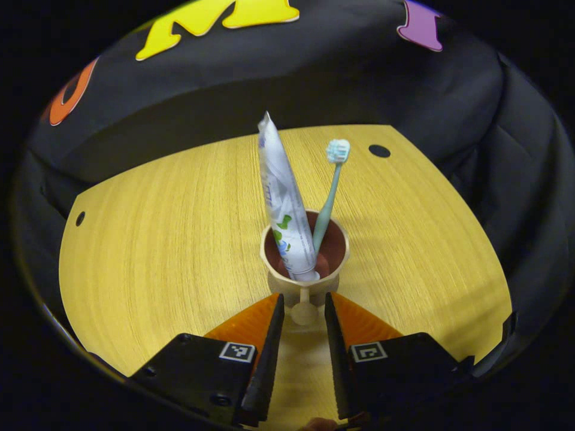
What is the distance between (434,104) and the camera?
0.271 m

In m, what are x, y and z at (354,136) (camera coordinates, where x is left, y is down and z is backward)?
(-0.153, -0.212, -0.396)

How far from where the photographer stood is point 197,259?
268 mm

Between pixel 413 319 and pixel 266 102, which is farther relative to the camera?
pixel 266 102

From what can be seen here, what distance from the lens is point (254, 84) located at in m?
0.272

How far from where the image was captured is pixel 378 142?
0.386 meters

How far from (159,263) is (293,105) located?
0.420 meters

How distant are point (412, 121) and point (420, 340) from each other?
50.1 cm

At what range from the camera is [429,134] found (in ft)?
1.062

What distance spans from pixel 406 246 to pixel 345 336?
9.15 inches

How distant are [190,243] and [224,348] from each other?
25.7 centimetres

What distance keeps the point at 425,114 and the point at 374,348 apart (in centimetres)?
50.8

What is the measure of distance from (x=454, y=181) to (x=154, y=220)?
0.729 m

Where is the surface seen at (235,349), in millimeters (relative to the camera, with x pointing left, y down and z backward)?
(25, 67, -63)

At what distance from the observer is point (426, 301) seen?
0.654 ft

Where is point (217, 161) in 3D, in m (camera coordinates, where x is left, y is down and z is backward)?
(0.153, -0.131, -0.382)

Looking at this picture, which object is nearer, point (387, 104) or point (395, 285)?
point (395, 285)

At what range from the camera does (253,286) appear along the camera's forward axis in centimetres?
24.2

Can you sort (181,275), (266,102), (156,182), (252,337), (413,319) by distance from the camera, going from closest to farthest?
(252,337)
(413,319)
(181,275)
(266,102)
(156,182)

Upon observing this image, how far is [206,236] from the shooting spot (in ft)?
0.951

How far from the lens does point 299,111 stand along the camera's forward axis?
13.88 inches

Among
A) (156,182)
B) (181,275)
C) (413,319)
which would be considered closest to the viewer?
(413,319)

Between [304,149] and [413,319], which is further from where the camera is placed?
[304,149]
